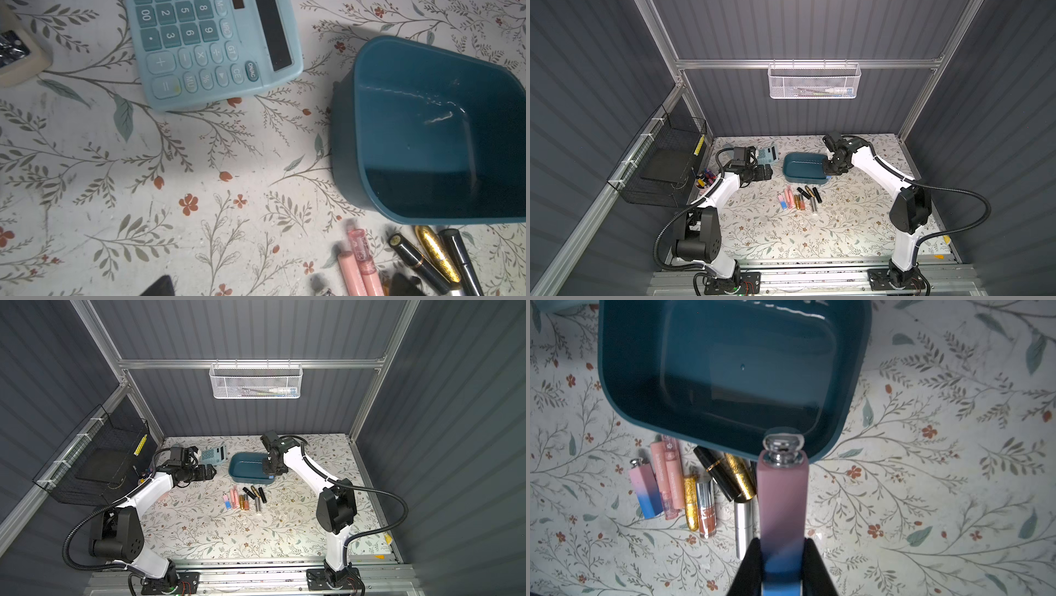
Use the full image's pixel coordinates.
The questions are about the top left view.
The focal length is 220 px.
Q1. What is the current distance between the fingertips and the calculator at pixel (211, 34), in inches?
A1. 8.0

